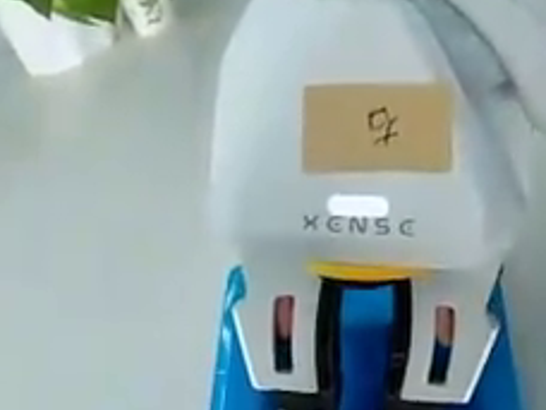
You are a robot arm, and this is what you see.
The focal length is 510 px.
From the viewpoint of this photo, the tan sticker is eight centimetres away.
